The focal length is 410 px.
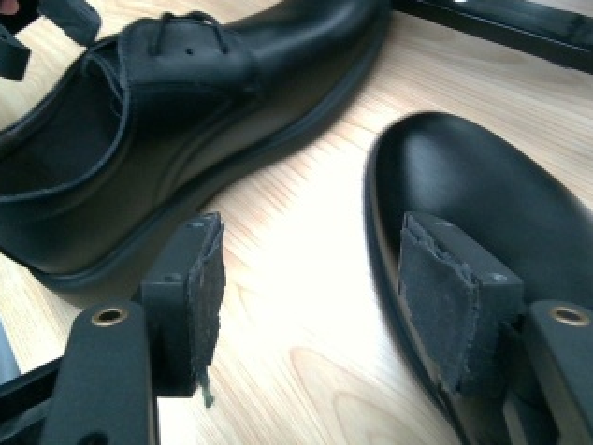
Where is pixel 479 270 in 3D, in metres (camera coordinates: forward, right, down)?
(0.073, 0.032, 0.008)

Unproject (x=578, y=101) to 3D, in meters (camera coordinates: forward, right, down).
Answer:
(0.235, 0.159, -0.068)

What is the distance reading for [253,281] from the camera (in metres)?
0.23

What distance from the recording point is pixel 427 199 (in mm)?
166

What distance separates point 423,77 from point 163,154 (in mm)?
178

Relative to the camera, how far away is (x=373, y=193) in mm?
193

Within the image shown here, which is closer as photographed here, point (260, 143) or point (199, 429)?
point (199, 429)

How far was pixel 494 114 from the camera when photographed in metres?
0.24

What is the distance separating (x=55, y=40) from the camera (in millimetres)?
423

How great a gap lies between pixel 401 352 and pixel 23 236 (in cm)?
18.3

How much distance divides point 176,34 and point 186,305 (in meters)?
0.17

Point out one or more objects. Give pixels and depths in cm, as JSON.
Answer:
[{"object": "toe cap", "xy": [502, 214], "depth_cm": 14.2}]

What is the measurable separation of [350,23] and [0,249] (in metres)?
0.23

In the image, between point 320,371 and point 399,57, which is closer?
point 320,371

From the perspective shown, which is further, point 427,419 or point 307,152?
point 307,152

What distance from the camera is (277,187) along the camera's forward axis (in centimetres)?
25.4

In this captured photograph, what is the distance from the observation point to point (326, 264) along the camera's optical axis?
0.22m

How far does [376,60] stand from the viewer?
0.29 meters
